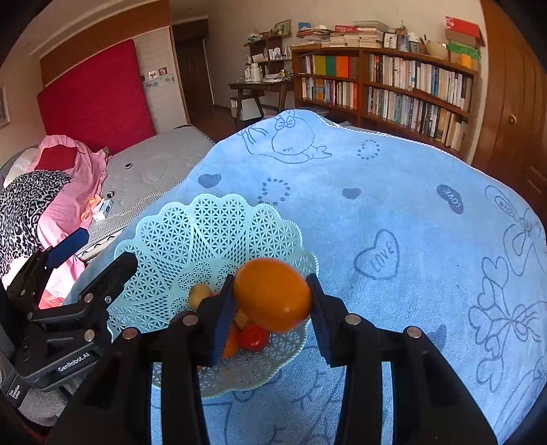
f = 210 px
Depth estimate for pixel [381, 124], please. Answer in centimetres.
122.7 cm
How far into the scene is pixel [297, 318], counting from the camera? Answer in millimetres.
96 mm
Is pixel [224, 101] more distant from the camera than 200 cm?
yes
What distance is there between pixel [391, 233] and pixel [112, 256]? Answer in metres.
0.378 m
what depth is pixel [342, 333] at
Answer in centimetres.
7.2 cm
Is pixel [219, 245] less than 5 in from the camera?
no
